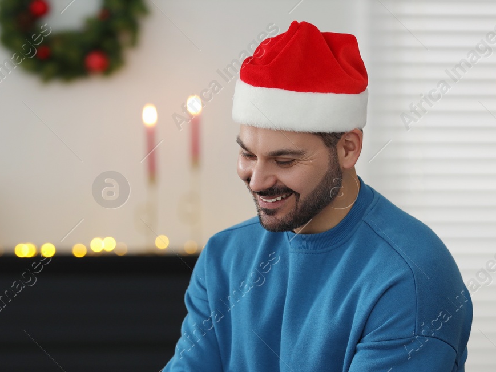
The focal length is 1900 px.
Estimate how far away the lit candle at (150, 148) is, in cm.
598.0
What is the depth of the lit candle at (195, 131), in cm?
603.5
